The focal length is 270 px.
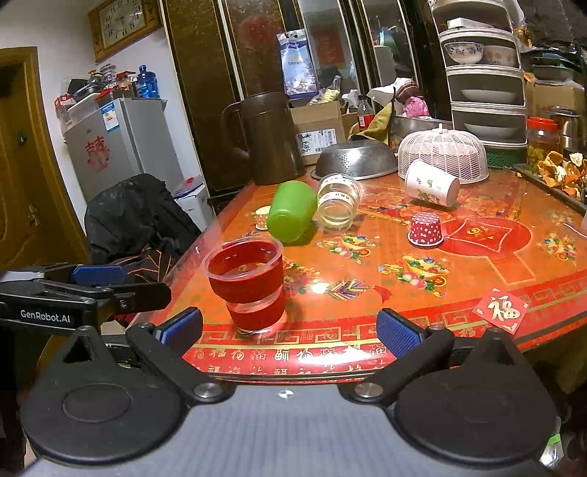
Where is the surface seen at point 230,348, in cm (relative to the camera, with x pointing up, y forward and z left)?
(-10.0, 24.6, 5.7)

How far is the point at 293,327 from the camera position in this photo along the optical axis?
254 mm

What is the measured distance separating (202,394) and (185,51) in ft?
5.036

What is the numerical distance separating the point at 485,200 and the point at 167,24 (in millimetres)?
1595

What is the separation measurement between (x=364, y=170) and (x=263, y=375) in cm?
53.9

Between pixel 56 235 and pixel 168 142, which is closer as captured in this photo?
pixel 56 235

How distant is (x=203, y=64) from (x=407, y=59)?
102.6 cm

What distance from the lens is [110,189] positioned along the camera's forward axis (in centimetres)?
108.3

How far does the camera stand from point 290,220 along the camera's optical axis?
376 mm

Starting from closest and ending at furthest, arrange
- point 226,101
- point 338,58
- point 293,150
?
point 293,150, point 338,58, point 226,101

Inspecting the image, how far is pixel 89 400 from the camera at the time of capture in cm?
4.1

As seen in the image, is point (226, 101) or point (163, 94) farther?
point (163, 94)

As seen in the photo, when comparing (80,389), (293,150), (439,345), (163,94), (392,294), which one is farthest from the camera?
(163,94)

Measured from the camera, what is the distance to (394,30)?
0.971m

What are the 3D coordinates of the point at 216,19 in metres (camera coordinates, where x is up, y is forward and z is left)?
(1.130, 0.986, 0.368)

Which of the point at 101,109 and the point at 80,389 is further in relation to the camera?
the point at 101,109

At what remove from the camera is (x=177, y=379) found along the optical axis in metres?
0.059

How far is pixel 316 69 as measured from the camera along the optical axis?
108.4 centimetres

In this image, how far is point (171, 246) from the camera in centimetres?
113.1

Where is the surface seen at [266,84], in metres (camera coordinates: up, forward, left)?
(0.769, 1.151, 0.109)

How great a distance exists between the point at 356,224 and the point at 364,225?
12 mm

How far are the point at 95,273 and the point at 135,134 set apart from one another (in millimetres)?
1432

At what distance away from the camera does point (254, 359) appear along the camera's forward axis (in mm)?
228
